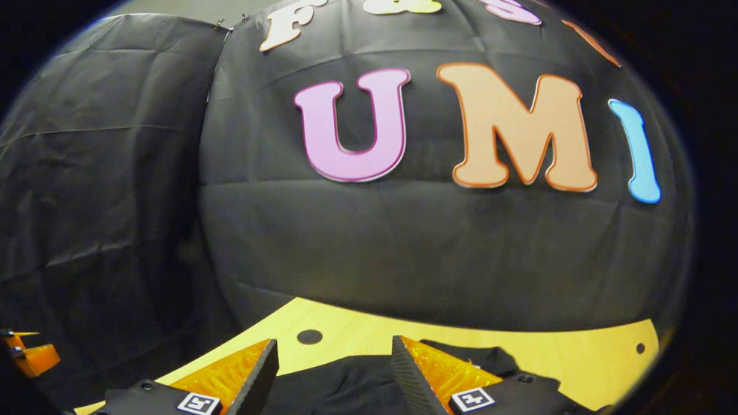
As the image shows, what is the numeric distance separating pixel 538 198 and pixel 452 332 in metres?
0.36

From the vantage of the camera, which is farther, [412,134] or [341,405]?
[412,134]

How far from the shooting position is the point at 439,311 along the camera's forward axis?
51.3 cm

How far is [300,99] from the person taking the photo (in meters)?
0.59

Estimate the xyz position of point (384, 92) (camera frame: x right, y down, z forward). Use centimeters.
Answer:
(4.5, -30.2, 51.8)

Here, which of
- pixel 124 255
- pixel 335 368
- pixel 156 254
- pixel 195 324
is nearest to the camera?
pixel 335 368

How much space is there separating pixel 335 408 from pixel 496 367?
27.5 centimetres

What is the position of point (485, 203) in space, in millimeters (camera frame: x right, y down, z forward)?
(235, -20, 465)

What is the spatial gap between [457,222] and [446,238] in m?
0.05

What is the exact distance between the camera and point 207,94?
70.3 cm

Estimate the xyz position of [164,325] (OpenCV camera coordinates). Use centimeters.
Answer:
(-67.5, 41.1, 51.9)

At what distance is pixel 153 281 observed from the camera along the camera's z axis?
521 mm

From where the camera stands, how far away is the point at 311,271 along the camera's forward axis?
2.057ft

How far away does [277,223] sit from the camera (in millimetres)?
654

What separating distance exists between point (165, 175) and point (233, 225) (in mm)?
310

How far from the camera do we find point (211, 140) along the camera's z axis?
0.73m

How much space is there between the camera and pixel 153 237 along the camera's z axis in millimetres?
546

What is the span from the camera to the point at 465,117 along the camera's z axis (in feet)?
1.51

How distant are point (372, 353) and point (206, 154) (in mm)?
876

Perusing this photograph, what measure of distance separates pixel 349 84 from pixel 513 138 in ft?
1.28

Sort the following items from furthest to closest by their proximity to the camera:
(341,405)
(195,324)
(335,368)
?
1. (195,324)
2. (335,368)
3. (341,405)

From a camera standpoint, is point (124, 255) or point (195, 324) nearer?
point (124, 255)

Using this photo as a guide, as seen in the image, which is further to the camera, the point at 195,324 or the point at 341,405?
the point at 195,324
